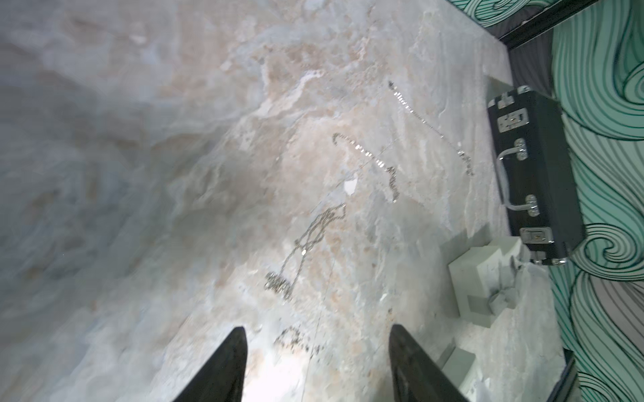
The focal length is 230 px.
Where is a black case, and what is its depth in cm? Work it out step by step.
Position in the image: (526, 123)
Endpoints: (517, 88), (553, 263)
Size in the image = √((553 − 517)² + (263 − 88)²) = 179 px
Real size ≈ 28.4 cm
Distance = focal length × real size / size in the image = 230 × 28.4 / 179 = 36.5 cm
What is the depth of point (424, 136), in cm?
30.6
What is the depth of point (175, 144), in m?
0.151
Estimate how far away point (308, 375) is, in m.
0.180
